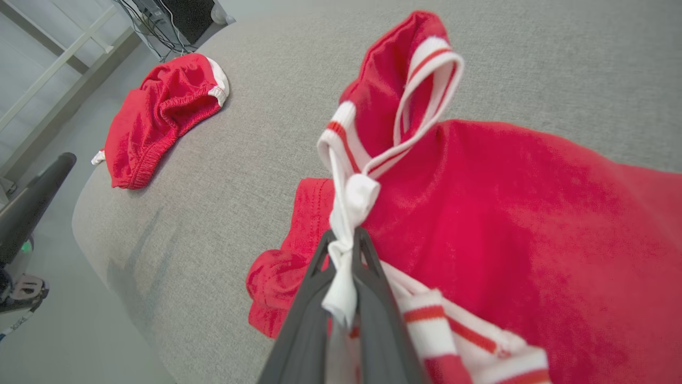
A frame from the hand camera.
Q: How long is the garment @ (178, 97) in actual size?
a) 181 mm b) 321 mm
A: a
